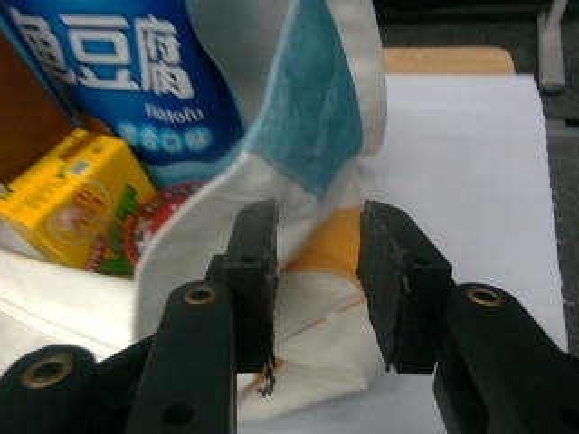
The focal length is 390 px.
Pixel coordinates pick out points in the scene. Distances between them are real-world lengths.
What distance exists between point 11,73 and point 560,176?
1.23 metres

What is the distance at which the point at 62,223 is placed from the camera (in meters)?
0.18

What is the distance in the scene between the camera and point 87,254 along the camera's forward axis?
0.20 m

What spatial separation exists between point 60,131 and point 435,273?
0.714 feet

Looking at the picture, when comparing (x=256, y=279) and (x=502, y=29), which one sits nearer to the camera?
(x=256, y=279)

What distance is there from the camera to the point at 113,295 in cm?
19.6

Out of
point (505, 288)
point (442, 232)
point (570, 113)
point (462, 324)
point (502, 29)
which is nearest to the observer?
point (462, 324)

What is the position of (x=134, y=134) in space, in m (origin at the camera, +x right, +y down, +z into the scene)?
(-0.087, -0.046, 0.219)

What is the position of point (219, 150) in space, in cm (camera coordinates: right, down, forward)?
(-3.9, -3.7, 21.8)

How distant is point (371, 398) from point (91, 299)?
0.511 feet

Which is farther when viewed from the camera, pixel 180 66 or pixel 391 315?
pixel 180 66

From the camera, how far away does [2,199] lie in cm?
18.9

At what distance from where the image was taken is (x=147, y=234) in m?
0.20

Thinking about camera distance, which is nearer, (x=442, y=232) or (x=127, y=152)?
(x=127, y=152)

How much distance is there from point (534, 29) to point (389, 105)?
1.55 m

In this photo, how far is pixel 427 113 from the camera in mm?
349

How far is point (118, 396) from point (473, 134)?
1.083 feet

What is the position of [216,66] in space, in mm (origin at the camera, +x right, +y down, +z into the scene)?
(-34, -70, 181)

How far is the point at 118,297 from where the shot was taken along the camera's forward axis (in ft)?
0.64

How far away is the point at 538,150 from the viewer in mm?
302

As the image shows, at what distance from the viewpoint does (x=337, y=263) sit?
0.22 metres

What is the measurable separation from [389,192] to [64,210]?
0.711ft

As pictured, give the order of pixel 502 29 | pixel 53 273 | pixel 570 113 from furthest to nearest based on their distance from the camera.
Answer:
pixel 502 29 → pixel 570 113 → pixel 53 273
